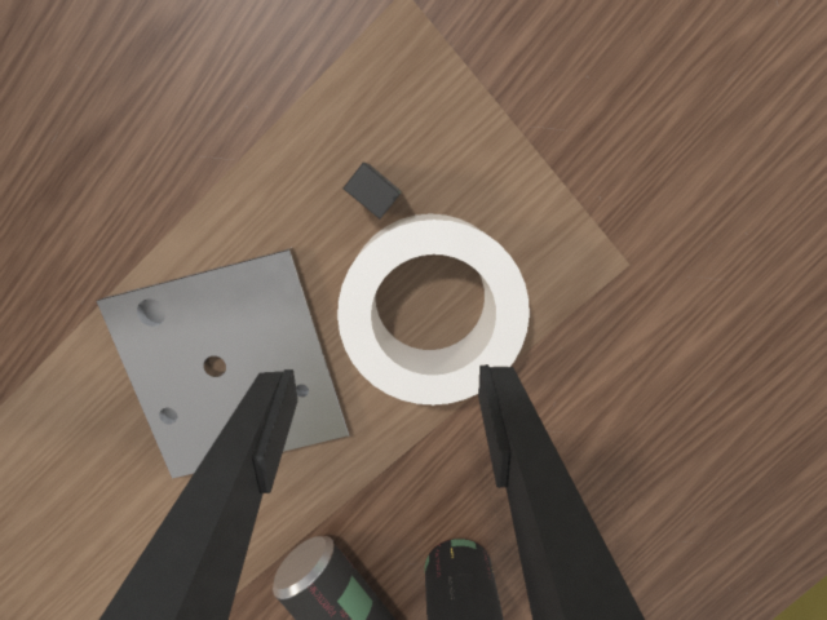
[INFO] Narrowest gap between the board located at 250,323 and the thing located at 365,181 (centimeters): 6 cm
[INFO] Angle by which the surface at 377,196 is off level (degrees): 0°
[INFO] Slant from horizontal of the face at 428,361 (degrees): 90°
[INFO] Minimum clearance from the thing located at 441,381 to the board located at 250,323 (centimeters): 2 cm
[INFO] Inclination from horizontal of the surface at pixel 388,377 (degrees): 0°
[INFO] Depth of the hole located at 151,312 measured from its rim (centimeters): 1 cm
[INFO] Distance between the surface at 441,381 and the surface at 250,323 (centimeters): 14 cm
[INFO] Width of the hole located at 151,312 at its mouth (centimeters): 2 cm
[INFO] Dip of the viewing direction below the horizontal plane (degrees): 75°
